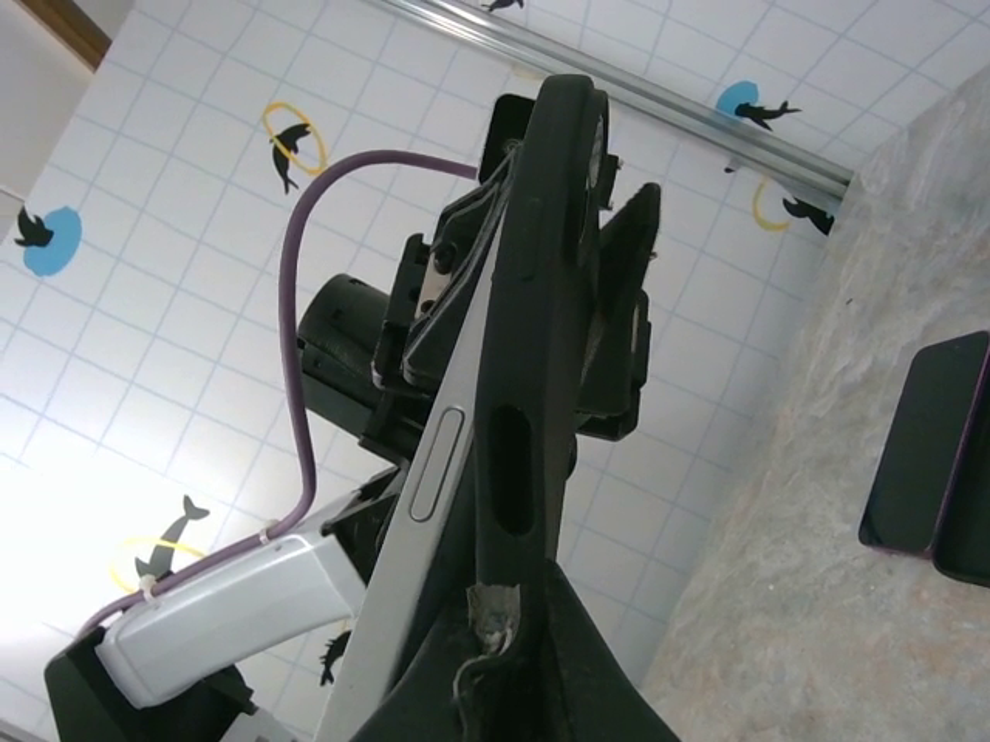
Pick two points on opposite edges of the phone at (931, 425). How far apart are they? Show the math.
True span ≈ 14.5 cm
Edge pixels: (892, 550), (959, 337)
Apparent span = √((959 − 892)² + (550 − 337)²) = 223 px
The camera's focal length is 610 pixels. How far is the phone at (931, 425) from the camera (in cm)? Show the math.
Depth = focal length × true span ÷ apparent span = 610 × 14.5 ÷ 223 = 39.7 cm
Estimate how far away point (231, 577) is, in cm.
33.1
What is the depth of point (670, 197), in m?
0.785
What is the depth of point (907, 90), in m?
0.610
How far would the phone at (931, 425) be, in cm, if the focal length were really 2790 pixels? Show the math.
Depth = focal length × true span ÷ apparent span = 2790 × 14.5 ÷ 223 = 181.4 cm
